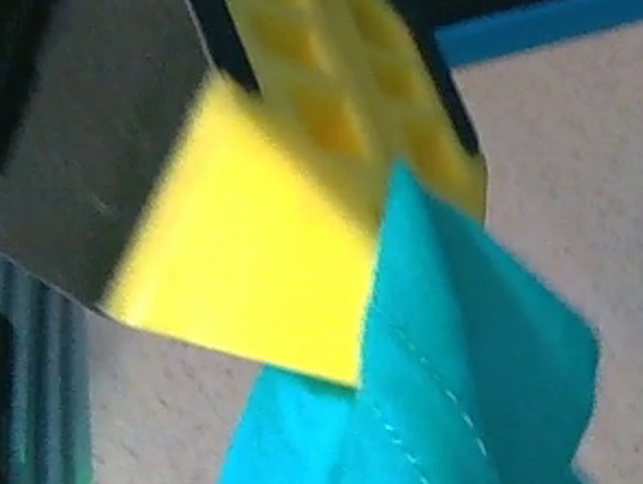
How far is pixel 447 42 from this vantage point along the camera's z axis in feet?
2.34

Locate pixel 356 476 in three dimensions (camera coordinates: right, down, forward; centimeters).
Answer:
(0.3, 2.1, 7.5)

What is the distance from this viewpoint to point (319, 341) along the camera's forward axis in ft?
0.34

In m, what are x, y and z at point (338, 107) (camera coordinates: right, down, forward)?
(0.003, -0.017, 0.110)

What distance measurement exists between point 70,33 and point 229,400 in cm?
38.5

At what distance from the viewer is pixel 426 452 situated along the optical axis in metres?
0.07

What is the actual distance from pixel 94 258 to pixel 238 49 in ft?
0.10

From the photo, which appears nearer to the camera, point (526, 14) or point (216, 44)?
point (216, 44)

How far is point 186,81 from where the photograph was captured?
0.10m

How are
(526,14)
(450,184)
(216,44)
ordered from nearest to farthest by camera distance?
(216,44) → (450,184) → (526,14)

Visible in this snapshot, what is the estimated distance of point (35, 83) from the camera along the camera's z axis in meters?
0.12

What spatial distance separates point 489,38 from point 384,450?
2.207 feet

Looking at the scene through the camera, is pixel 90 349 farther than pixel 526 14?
No

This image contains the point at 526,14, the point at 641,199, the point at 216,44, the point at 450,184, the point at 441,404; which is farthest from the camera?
the point at 526,14

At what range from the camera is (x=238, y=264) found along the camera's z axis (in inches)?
4.01

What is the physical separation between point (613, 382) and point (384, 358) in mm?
393

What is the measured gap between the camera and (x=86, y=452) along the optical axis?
18.87 inches

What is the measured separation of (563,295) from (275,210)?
416 millimetres

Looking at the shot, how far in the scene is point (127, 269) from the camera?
107mm

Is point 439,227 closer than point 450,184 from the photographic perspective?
Yes

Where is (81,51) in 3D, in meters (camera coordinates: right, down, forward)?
(-0.029, -0.023, 0.114)

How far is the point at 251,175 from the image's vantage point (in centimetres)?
9.7
